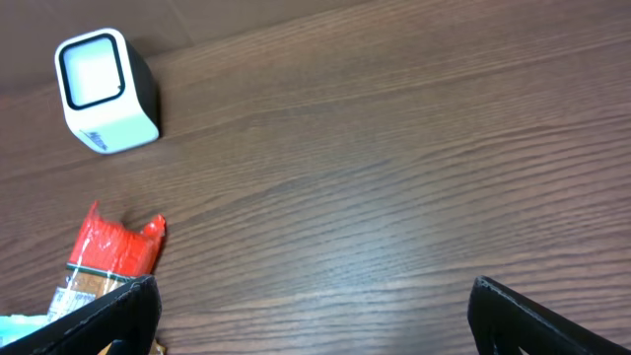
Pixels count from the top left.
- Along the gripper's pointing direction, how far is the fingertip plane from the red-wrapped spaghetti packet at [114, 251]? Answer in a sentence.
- The red-wrapped spaghetti packet at [114, 251] is 6.8 in ahead.
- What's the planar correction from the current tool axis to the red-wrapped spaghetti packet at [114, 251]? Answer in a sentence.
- The sideways and vertical offset from the gripper's axis to the red-wrapped spaghetti packet at [114, 251] is 7.5 in left and 4.8 in down.
